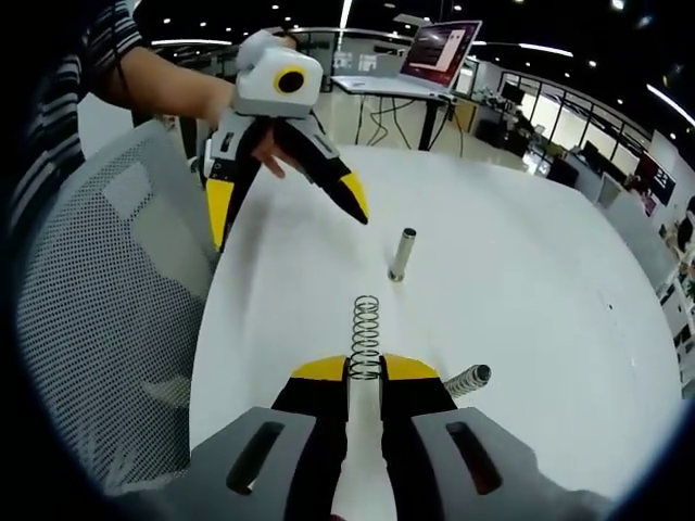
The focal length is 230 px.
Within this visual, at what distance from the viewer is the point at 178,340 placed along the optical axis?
6.09 inches

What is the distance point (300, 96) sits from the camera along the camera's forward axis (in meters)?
0.16

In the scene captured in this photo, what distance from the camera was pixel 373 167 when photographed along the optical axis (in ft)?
1.32

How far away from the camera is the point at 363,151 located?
0.46m

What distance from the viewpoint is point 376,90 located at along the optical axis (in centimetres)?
39.6

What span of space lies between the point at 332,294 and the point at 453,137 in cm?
416.0

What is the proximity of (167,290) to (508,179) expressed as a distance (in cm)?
69.8

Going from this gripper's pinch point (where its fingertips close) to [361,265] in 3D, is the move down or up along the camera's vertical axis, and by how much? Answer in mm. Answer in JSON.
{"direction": "up", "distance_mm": 53}

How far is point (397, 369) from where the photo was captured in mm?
89

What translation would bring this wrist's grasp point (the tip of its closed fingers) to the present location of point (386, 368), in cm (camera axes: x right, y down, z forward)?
(0.9, -1.3, -3.3)

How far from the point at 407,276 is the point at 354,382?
0.12 m

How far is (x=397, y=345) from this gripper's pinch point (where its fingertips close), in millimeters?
59

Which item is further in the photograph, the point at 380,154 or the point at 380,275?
the point at 380,154

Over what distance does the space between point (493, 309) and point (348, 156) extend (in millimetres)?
377

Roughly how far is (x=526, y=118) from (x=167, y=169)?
5.47 m

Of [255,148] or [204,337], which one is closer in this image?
[204,337]

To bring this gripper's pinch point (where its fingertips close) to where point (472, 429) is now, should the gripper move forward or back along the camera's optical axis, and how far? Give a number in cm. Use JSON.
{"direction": "back", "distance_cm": 8.2}

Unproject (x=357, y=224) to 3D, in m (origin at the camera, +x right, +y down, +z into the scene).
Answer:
(0.002, -0.040, 0.279)

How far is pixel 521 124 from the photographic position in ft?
10.43

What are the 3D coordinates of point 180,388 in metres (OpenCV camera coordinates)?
(-0.157, 0.117, 0.135)

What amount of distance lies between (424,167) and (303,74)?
345 mm

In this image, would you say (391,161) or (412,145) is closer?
(391,161)

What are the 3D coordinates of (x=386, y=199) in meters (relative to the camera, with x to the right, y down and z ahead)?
(0.043, -0.084, 0.326)

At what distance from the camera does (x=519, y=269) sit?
0.25 meters

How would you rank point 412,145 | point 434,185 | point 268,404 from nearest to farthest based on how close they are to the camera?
point 268,404
point 434,185
point 412,145

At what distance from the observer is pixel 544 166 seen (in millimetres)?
3234

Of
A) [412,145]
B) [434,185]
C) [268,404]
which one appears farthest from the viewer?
[412,145]
